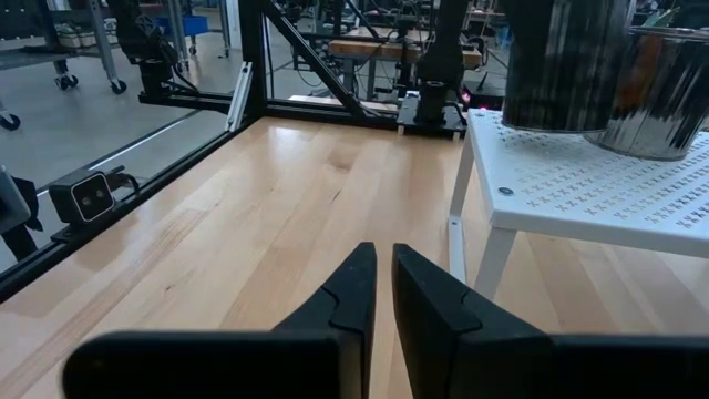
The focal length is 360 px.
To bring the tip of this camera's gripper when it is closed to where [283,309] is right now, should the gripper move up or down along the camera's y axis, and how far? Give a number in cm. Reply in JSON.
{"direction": "down", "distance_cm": 7.7}

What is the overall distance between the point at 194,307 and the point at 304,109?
537mm

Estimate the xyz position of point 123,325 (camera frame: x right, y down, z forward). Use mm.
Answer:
(-185, 102, 287)

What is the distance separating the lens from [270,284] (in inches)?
13.19

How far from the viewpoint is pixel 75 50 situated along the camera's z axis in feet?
10.649

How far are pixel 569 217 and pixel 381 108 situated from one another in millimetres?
621

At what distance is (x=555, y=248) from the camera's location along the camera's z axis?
403 mm

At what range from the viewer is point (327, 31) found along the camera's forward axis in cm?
215.6

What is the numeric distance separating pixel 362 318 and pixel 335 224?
363 mm

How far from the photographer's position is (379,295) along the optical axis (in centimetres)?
32.9

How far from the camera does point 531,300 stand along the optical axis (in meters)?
0.332

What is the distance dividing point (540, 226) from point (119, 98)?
4.052 m

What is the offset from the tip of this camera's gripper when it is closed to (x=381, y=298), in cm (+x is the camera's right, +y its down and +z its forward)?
(1.5, 7.2, 21.6)

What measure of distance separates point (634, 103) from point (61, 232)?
1.802ft

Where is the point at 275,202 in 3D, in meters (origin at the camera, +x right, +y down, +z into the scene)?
(-0.100, 0.005, 0.463)

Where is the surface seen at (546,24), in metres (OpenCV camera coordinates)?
(0.132, -0.118, 0.243)

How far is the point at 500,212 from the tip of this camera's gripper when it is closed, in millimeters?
124

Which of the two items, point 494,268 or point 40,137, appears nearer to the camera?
point 494,268

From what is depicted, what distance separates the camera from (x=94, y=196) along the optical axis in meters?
0.387

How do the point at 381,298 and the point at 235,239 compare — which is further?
the point at 235,239

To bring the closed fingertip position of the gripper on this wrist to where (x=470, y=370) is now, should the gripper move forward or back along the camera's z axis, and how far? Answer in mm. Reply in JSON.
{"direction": "back", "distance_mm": 55}

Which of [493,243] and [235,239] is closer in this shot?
[493,243]

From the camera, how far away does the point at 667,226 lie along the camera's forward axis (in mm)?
198

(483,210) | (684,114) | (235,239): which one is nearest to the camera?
(684,114)

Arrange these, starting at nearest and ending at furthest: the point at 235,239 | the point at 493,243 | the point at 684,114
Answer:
the point at 493,243 → the point at 684,114 → the point at 235,239

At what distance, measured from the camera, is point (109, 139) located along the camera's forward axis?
2550 millimetres

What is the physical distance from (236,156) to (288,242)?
0.821 feet
